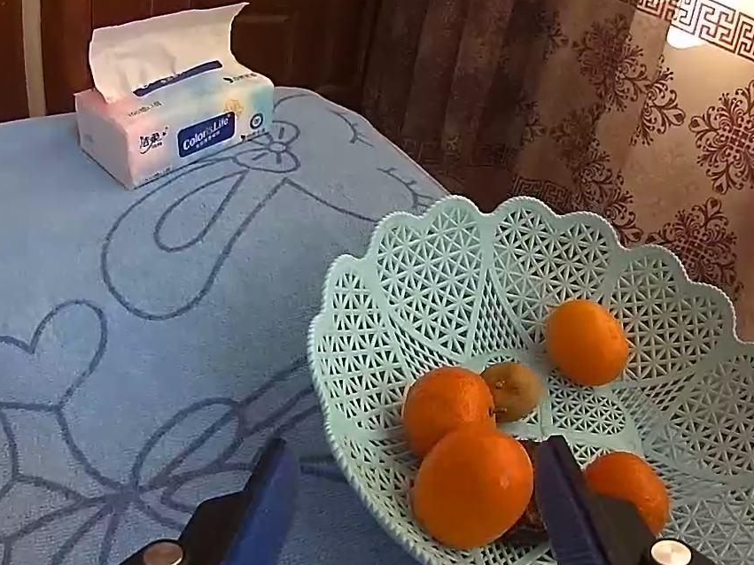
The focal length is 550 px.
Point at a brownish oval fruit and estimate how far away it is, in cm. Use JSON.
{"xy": [517, 390], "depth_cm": 22.6}
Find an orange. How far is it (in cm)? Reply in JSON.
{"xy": [473, 485], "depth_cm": 16.3}
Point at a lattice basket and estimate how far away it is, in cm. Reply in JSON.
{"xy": [458, 282], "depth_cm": 27.6}
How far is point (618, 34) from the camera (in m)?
0.744
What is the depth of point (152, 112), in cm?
30.7
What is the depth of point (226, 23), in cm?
35.9
